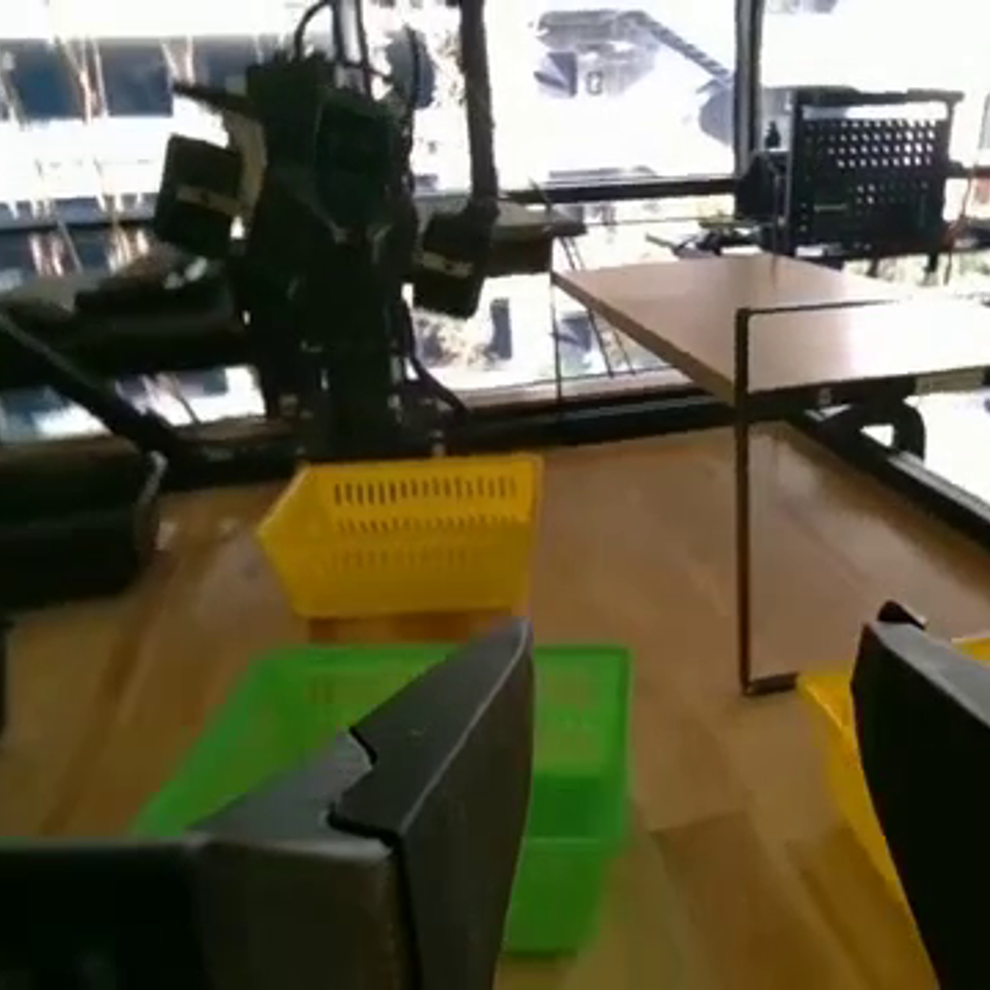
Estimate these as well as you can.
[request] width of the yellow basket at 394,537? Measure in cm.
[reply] 14.6cm
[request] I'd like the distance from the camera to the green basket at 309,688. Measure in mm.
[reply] Close to 372mm.
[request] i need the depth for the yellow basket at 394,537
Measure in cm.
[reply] 48.8cm from the camera.
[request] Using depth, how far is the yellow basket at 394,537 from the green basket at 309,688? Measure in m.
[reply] I get 0.130m.
